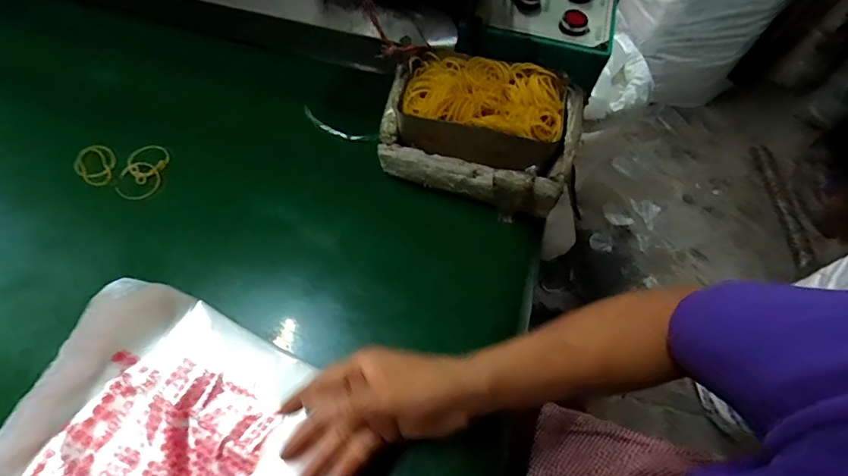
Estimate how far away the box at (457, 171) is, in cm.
49.7
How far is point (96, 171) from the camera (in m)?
0.49
